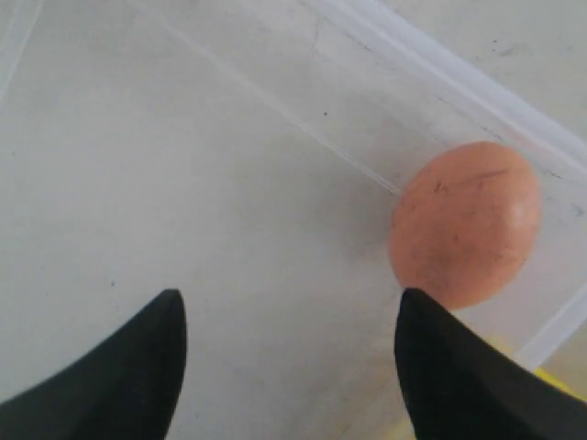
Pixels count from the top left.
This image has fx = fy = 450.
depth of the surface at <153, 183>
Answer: about 20.5 cm
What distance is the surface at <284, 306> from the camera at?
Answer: about 19.7 cm
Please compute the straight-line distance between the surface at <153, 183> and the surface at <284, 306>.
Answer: about 8.1 cm
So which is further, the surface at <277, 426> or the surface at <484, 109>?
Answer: the surface at <277, 426>
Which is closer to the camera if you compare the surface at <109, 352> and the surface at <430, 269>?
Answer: the surface at <109, 352>
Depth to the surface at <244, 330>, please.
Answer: about 20.4 cm
